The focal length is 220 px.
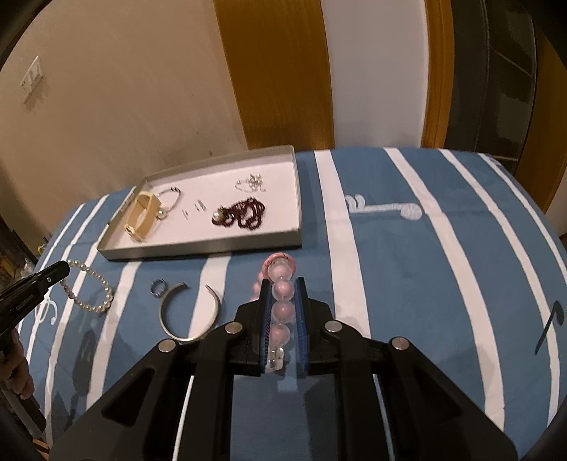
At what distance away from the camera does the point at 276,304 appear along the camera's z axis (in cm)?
11.3

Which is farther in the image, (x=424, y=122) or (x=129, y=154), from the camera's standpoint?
(x=129, y=154)

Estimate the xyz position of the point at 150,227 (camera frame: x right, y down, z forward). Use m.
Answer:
(-0.193, -0.005, 0.279)

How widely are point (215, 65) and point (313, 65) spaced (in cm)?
16.5

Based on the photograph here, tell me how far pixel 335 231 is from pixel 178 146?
36.7cm

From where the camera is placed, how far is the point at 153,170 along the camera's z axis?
1.436ft

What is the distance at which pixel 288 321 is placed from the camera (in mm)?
112

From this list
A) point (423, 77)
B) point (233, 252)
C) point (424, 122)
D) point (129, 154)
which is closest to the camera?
point (233, 252)

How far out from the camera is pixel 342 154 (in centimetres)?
35.1

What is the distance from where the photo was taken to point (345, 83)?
0.993ft

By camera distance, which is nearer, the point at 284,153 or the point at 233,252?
the point at 233,252

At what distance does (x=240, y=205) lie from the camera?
277 mm

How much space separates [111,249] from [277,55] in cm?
37.9

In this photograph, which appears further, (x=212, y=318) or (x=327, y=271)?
(x=327, y=271)

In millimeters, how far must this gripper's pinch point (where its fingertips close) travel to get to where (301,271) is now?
80

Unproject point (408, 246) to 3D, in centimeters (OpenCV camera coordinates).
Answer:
(13.4, 1.7, 20.5)

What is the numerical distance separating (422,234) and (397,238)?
0.112 feet

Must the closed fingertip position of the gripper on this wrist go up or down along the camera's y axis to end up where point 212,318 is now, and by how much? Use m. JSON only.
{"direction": "down", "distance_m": 0.042}

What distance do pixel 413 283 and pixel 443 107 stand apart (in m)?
0.37

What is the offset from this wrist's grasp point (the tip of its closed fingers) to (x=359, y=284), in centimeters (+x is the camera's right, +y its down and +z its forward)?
(7.0, 1.3, 5.8)

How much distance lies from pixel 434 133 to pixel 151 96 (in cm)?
57.6

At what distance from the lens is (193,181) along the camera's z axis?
359mm

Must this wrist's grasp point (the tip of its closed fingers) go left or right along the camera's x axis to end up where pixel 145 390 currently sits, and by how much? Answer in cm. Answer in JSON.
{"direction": "left", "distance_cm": 4.4}

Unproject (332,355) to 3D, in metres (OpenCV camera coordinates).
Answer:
(0.017, 0.042, 0.064)

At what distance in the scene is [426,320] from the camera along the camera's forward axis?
0.488 feet

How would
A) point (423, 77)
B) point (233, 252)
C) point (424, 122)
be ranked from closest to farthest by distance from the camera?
point (233, 252) < point (423, 77) < point (424, 122)

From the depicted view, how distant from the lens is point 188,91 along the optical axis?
0.32 metres
